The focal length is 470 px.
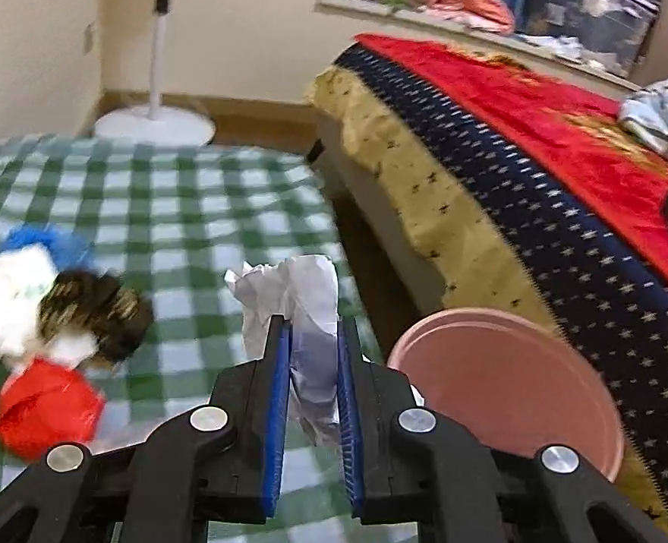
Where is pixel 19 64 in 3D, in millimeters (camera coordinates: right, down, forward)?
(-535, -334, 602)

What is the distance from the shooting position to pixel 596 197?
0.484 meters

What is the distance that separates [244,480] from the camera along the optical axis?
0.236 ft

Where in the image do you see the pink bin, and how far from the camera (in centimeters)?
[505,394], 52.0 centimeters

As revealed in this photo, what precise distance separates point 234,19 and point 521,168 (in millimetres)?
1248

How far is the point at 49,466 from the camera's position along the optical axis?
0.063 m

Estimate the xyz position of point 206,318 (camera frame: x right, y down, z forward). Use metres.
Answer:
(-0.108, 0.041, 0.387)

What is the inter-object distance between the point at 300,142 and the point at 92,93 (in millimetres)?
726

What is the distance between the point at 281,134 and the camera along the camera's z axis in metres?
1.587

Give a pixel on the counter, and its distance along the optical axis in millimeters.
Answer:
(201, 219), 502 millimeters

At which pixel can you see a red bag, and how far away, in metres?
(49, 405), 0.255 metres

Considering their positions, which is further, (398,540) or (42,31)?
(42,31)

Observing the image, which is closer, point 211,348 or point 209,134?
point 211,348

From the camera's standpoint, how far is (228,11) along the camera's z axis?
1.370 m

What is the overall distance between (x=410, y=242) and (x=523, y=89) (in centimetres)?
45.7

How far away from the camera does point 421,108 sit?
0.776 m

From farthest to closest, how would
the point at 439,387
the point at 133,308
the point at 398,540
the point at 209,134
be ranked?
the point at 209,134
the point at 439,387
the point at 133,308
the point at 398,540

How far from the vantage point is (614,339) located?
41.5 centimetres

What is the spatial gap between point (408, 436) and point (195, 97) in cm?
166.7

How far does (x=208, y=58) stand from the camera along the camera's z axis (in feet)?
4.786

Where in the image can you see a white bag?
(7, 299)
